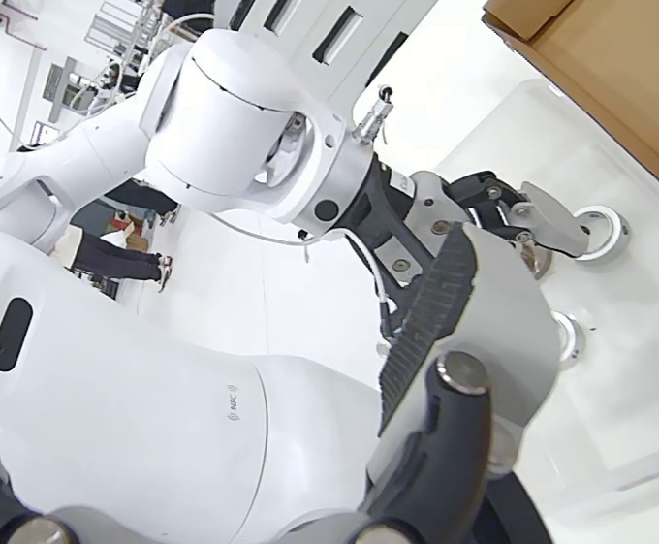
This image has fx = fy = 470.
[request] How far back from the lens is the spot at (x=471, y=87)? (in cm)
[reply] 63
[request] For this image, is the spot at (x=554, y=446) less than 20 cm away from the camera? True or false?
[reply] False
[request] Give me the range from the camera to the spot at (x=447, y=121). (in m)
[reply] 0.66
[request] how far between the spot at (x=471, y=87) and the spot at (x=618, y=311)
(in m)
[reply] 0.35
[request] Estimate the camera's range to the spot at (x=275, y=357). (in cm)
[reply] 57
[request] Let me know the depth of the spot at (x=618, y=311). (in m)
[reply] 0.41
